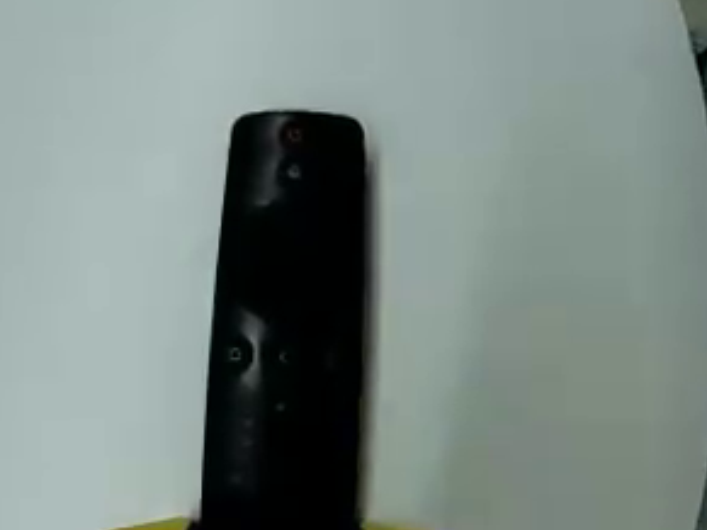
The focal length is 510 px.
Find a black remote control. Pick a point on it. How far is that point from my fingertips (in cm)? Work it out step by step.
Where the fingertips would meet: at (276, 463), depth ~ 12.4 cm
Black remote control: at (285, 373), depth ~ 11.0 cm
Forward = object depth - fingertip depth = 11.0 - 12.4 = -1.4 cm
Right of the fingertips ~ 0.2 cm
Down from the fingertips ~ -2.7 cm
Distance = sqrt(forward**2 + right**2 + down**2) = sqrt((-1.4)**2 + 0.2**2 + (-2.7)**2) = 3.0 cm
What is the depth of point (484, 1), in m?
0.166
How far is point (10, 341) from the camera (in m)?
0.139
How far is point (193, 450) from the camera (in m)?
0.130
